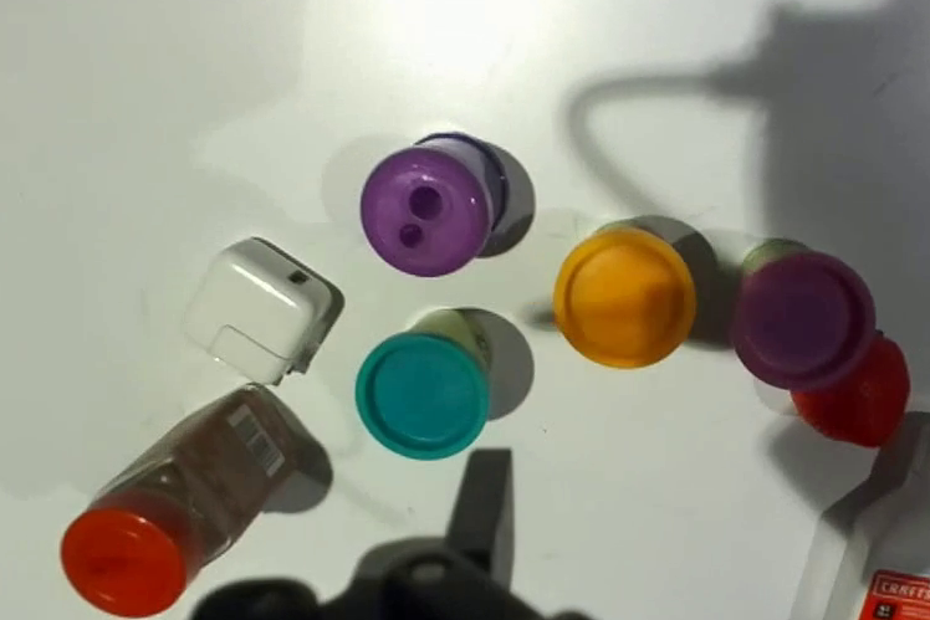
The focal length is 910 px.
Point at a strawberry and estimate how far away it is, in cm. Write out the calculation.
Location: (864, 400)
Endpoints: (820, 431), (908, 369)
Size in the image = √((908 − 820)² + (431 − 369)²) = 108 px
Physical size ≈ 4.0 cm
Distance from the camera = focal length × physical size ÷ size in the image = 910 × 4.0 ÷ 108 = 33.7 cm
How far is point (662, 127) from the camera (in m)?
0.356
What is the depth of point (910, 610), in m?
0.377
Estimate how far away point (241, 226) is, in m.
0.381
